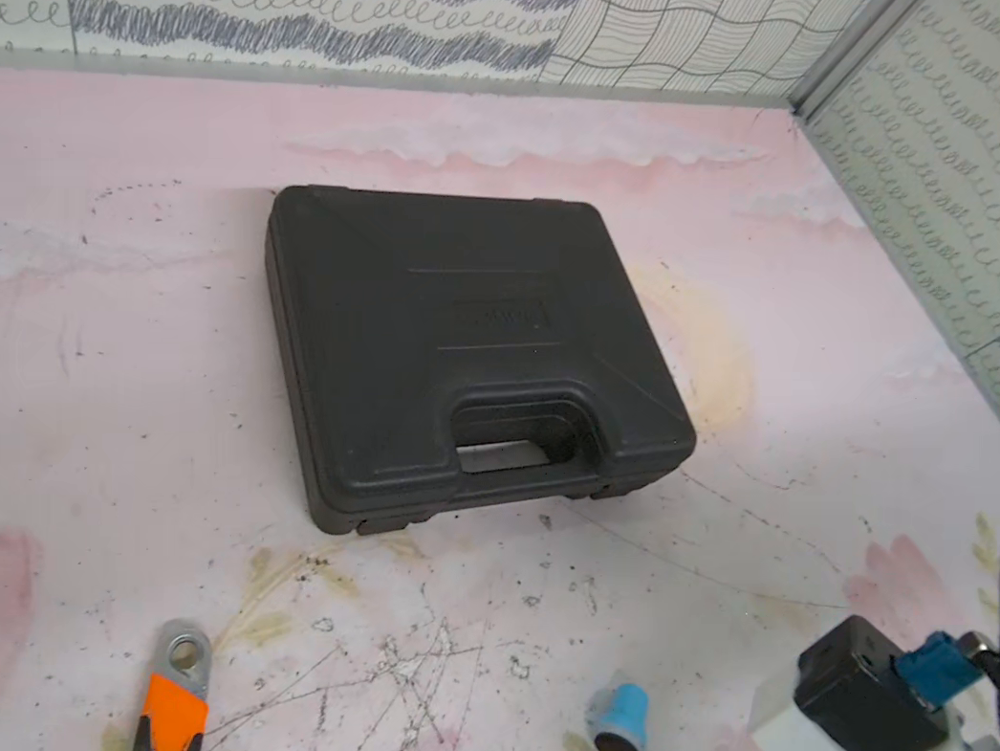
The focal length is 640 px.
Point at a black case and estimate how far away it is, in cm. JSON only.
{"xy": [458, 310], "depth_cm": 36.8}
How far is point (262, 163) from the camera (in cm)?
45.8
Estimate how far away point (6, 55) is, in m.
0.446
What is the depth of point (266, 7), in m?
0.488
